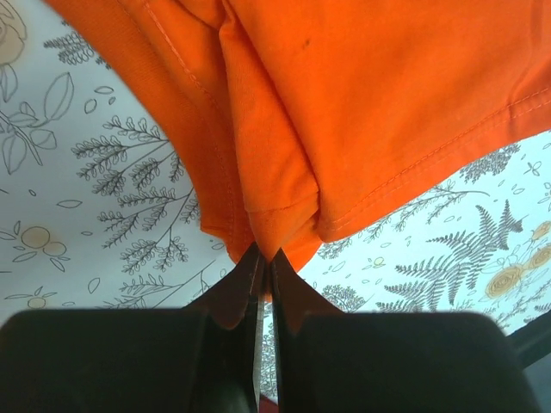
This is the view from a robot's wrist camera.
Roughly how far is pixel (x=170, y=114) from pixel (x=145, y=107) in the actual scene? Use millimeters. Digits only. -> 10
What's the distance to pixel (x=133, y=25) from the camera position? Use millimeters. Digits only. -> 122
Identify whichever of pixel (x=309, y=234) and pixel (x=170, y=114) lies farther from the camera. -> pixel (x=309, y=234)
Is the distance from the camera to pixel (x=424, y=117) greater than the distance to pixel (x=35, y=323)? -> Yep
How far is pixel (x=145, y=107) from me, looking through this camera? Use millimeters. Digits only. -> 140
In this picture, how far from the camera is pixel (x=167, y=114)? Use millimeters. Digits only. -> 142
